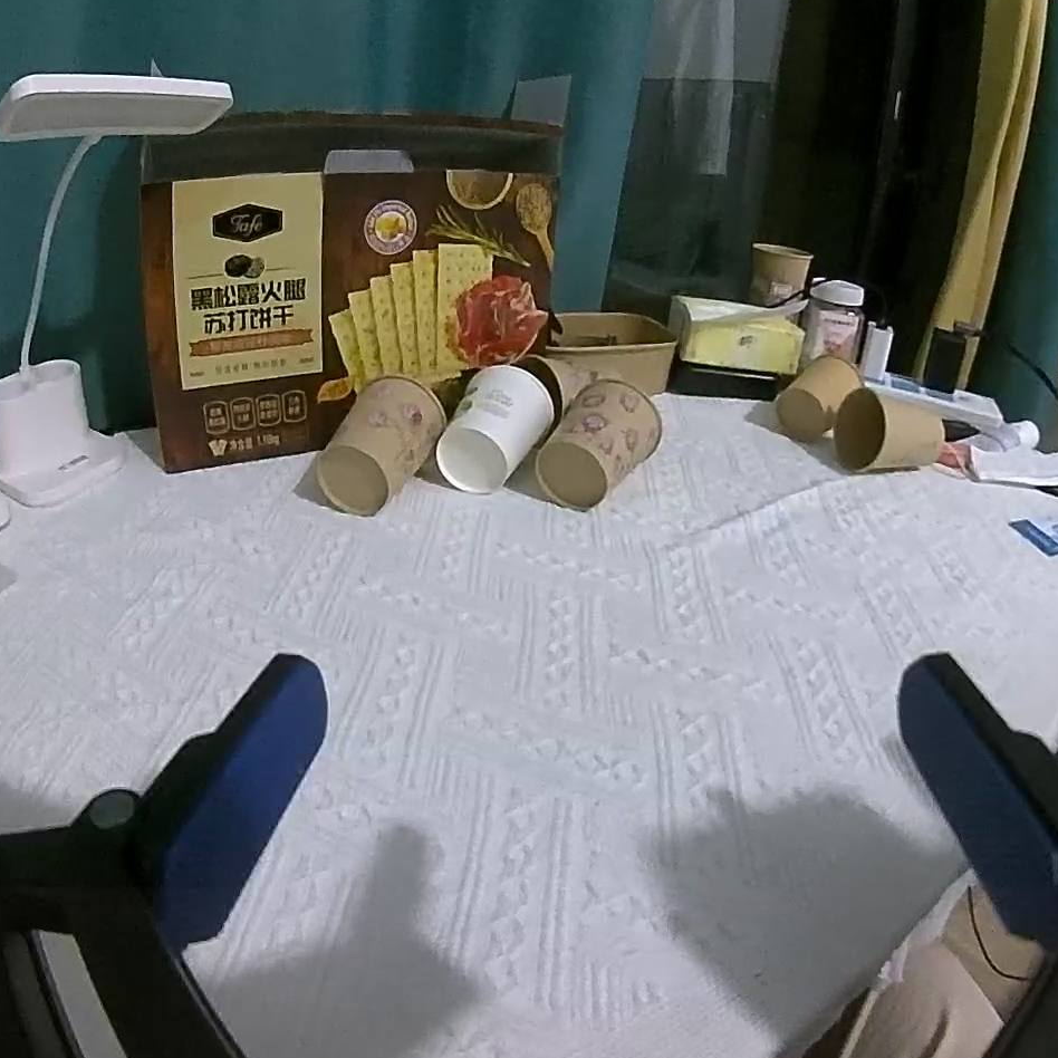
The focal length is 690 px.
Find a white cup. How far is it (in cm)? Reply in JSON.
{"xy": [502, 417], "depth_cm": 47.0}
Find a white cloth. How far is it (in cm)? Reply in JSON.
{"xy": [607, 830], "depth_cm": 24.4}
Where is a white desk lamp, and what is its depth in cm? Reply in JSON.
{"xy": [49, 452], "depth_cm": 38.6}
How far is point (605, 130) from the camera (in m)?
0.609
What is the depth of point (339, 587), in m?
0.360
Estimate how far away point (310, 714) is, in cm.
10.3
